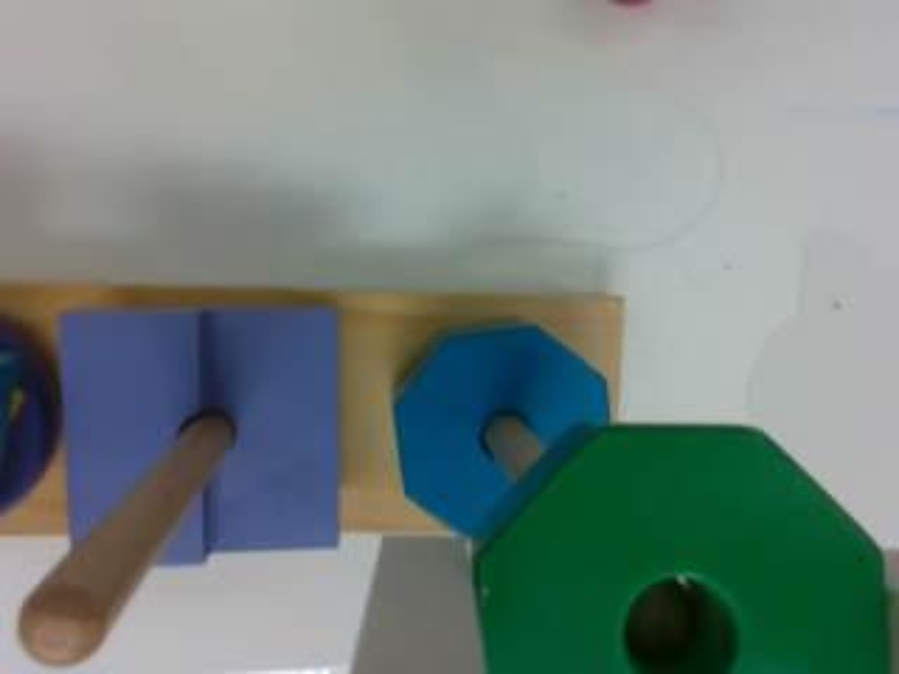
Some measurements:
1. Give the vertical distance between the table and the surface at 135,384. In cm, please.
roughly 5.9cm
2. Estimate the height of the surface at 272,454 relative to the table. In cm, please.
roughly 5.0cm
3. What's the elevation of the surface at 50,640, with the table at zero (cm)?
roughly 19.4cm
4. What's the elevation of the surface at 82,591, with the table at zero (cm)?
roughly 18.4cm
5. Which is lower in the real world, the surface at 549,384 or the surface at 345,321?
the surface at 345,321
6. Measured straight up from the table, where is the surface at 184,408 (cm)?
roughly 5.8cm
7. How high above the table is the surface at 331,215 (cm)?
roughly 0.0cm
